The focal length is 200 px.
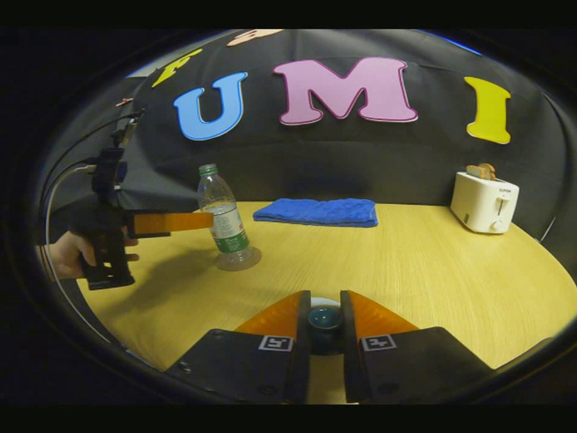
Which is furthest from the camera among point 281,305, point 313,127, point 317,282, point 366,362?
point 313,127

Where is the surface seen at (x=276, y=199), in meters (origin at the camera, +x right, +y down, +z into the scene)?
(-0.047, -0.075, 0.766)

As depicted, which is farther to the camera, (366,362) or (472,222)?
(472,222)

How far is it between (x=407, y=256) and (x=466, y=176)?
36.6 cm

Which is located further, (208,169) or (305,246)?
(305,246)

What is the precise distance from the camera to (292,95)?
50.1 cm

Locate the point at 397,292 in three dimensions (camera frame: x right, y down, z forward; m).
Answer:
(0.161, 0.133, 0.245)

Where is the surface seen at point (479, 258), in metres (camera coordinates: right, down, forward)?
(0.386, 0.098, 0.251)

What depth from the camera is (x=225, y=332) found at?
76 mm

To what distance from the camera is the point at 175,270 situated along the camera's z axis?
15.30 inches

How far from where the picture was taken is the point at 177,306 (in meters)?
0.272

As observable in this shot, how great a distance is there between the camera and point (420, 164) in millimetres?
491

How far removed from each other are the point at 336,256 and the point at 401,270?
0.134 m

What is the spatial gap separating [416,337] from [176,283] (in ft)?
1.373

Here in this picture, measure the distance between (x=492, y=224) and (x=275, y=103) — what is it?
2.446 ft

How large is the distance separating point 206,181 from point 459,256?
0.520 meters

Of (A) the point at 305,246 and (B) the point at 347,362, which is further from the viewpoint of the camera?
(A) the point at 305,246

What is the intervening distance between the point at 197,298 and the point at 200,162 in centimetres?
65.6

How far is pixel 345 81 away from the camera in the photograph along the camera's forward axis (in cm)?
42.2

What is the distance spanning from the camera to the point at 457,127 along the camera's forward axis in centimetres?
35.9

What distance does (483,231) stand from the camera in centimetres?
31.8

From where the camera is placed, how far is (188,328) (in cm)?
22.3

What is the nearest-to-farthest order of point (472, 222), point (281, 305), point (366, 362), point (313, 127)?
point (366, 362), point (281, 305), point (472, 222), point (313, 127)
